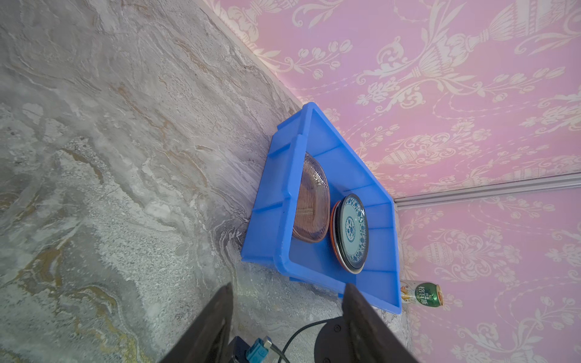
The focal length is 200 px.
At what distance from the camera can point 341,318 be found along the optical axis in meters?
0.191

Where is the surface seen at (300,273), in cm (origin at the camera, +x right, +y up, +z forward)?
(1.3, -9.8, 22.3)

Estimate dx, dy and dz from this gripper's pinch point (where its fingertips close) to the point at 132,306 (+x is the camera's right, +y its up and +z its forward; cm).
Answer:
(-14.5, -6.2, 9.7)

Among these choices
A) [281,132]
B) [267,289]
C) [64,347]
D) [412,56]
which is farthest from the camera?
[412,56]

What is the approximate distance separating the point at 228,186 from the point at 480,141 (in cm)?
67.4

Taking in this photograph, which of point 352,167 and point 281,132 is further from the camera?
point 352,167

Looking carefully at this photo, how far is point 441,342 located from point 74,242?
38.47 inches

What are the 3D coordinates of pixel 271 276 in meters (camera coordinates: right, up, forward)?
(-0.026, -0.142, 0.316)

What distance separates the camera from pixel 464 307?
0.676 metres

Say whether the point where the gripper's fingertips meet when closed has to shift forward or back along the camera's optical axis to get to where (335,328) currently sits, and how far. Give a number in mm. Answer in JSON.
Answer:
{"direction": "forward", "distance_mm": 93}

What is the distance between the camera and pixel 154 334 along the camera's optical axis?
7.80 inches

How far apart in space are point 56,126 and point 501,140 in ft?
2.809

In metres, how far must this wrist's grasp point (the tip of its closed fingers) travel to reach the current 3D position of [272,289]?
0.245

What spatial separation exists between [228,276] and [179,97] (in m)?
0.228

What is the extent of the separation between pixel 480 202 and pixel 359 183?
611 millimetres

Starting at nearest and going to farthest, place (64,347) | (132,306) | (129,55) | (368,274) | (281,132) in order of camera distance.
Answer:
1. (64,347)
2. (132,306)
3. (129,55)
4. (281,132)
5. (368,274)

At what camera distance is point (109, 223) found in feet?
0.628

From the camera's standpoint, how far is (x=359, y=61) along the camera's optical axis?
0.411 metres

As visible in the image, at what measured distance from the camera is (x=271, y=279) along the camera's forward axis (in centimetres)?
31.4

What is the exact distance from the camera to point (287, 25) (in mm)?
372

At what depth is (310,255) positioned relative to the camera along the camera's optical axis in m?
0.384

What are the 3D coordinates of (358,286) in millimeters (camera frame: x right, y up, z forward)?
(167, -241, 484)

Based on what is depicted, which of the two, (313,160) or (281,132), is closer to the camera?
(281,132)

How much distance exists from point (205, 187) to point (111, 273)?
12.0 centimetres

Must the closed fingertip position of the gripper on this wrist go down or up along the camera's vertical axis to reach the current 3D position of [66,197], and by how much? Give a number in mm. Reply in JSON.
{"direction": "up", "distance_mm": 35}

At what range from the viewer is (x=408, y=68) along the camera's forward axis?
0.410 meters

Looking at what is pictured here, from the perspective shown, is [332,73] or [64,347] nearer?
[64,347]
